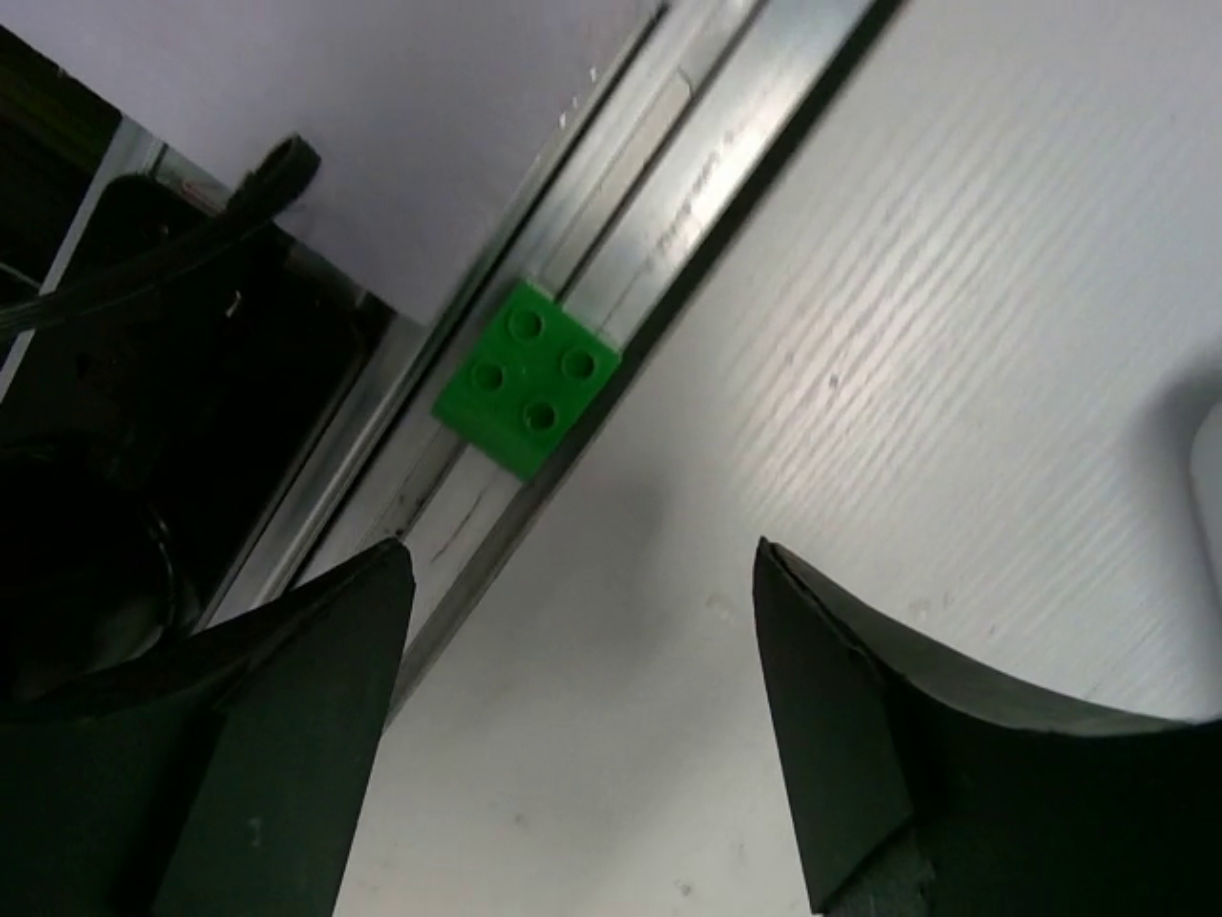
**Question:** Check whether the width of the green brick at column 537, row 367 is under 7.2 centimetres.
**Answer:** yes

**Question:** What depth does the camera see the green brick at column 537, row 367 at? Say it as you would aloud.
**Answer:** nineteen centimetres

